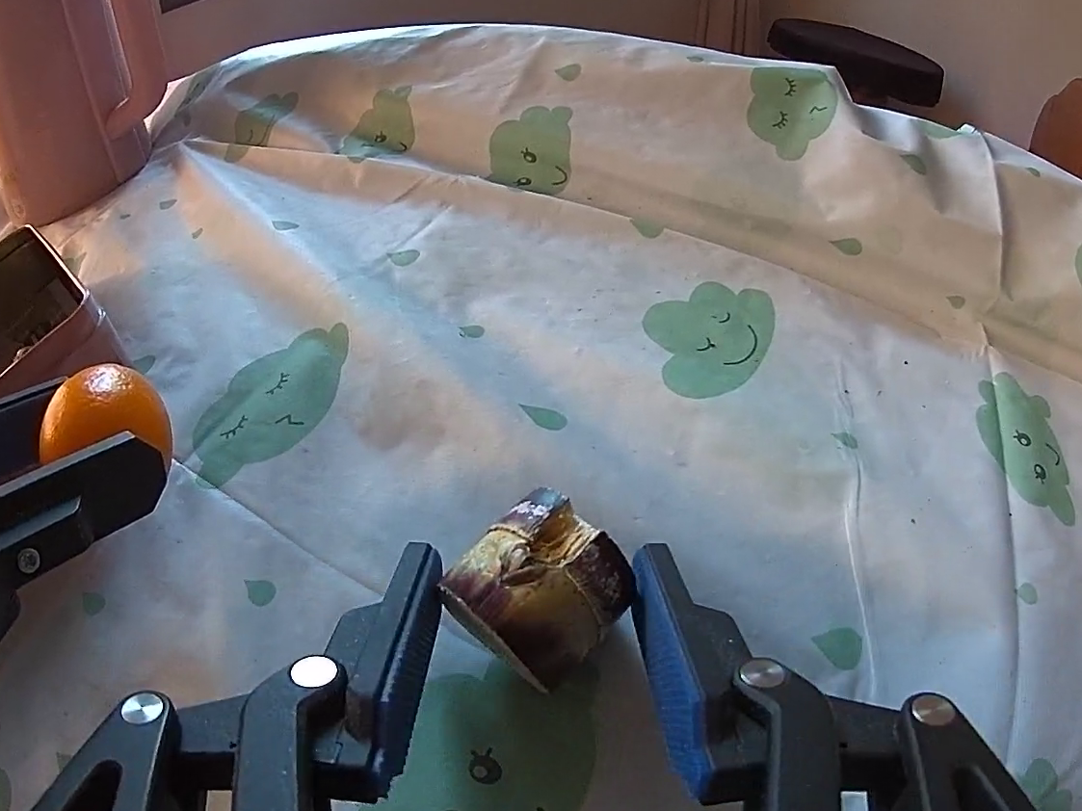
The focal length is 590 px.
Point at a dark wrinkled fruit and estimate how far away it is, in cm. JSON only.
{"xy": [543, 583], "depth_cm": 10.2}
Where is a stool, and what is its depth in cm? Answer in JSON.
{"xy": [881, 69], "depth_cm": 131.3}
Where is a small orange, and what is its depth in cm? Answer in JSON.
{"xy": [104, 400], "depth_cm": 10.7}
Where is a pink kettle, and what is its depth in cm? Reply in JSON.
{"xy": [99, 13], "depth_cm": 25.9}
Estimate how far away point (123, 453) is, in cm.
9.8
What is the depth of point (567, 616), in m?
0.101
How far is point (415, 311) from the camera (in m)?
0.207
